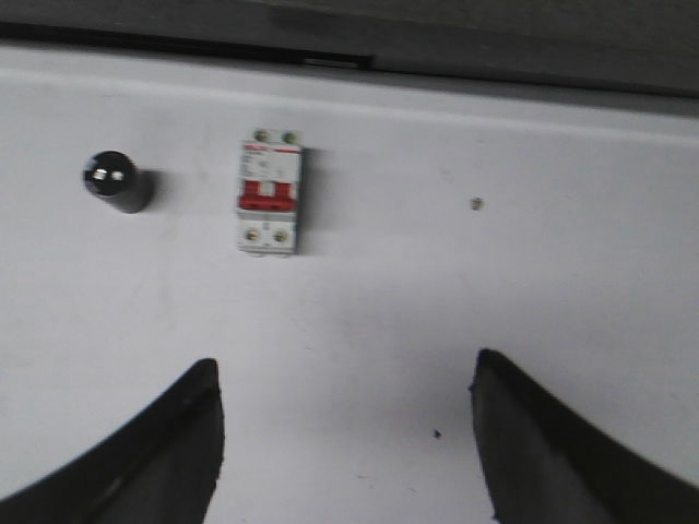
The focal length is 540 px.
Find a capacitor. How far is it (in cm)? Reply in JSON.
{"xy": [113, 177], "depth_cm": 32.4}
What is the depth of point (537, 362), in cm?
38.6
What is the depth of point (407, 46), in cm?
33.2
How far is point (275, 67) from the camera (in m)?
0.395
